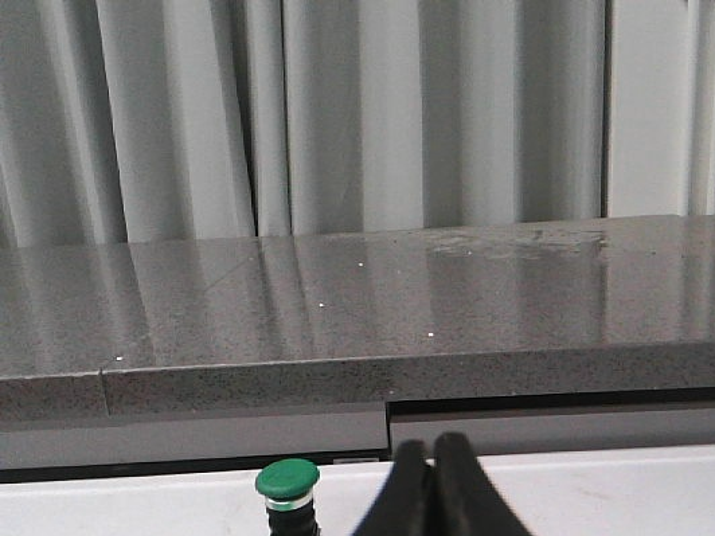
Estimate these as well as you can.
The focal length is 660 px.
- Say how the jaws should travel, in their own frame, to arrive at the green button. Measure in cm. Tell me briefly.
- 8.5 cm to the left, 18.7 cm down and 23.0 cm forward to reach the green button.
